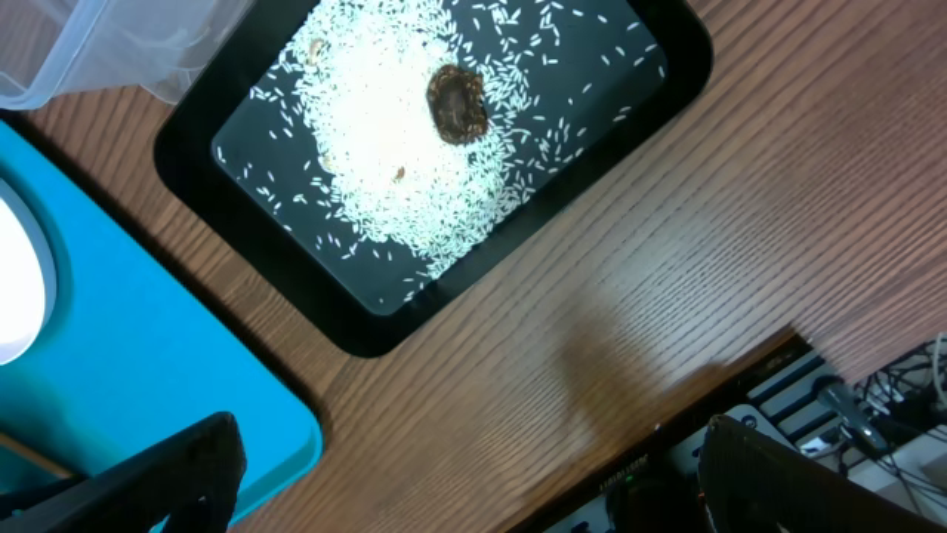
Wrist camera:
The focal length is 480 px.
the grain-strewn black tray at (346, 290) lateral side relative to the gripper = Left.
TCP lateral offset to the white plate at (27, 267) = 0.327 metres to the left.
fingertips to the white plate along approach axis = 0.243 metres.
